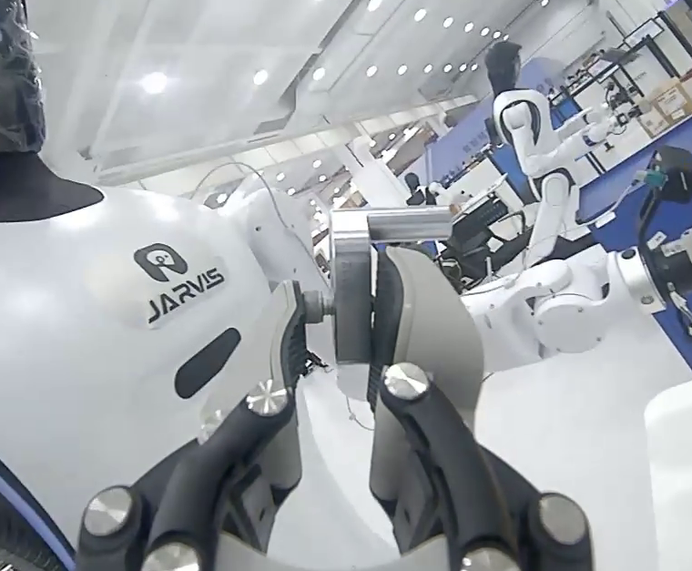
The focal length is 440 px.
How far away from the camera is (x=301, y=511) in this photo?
37.3 cm

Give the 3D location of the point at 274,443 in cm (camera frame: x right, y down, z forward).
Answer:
(-1.3, 3.1, 8.4)

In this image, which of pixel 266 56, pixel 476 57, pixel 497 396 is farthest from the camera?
pixel 476 57

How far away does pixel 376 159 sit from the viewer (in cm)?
650.2

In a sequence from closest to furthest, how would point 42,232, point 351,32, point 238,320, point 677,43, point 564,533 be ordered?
point 564,533 → point 42,232 → point 238,320 → point 677,43 → point 351,32

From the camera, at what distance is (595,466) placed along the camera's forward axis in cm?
162.9

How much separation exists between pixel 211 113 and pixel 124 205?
614.2 cm

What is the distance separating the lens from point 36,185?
317 mm

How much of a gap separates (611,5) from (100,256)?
27.781ft

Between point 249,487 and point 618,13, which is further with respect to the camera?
point 618,13

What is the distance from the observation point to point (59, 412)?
0.748 ft

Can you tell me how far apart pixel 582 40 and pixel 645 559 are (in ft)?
24.67

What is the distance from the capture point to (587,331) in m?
0.49

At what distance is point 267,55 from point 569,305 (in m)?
5.98

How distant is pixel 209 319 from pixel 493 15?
339.64 inches

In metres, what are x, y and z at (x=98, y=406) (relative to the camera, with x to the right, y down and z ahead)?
(-0.137, 0.069, 0.239)

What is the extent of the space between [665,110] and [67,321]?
6.549 ft

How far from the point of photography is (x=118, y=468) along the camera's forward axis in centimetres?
24.5

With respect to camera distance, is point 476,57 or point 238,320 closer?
point 238,320

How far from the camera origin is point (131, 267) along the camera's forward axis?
28.0cm

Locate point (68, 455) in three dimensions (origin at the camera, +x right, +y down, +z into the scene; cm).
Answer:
(-15.0, 9.4, 23.0)

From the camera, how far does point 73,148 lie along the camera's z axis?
15.643 feet
